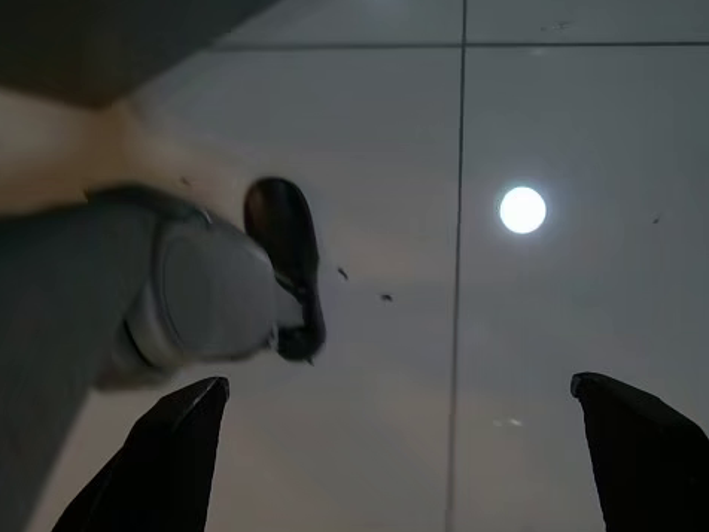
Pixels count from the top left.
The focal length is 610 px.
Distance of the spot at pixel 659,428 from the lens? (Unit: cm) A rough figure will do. It's 9 cm away.
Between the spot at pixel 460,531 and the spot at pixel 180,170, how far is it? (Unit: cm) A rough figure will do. ~50 cm
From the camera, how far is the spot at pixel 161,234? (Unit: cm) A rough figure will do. Estimated at 27 cm.
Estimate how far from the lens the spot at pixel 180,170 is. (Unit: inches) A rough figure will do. Close to 23 in.
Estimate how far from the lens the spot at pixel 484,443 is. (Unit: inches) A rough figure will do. The depth is 26 in.
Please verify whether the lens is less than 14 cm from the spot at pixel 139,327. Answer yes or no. no
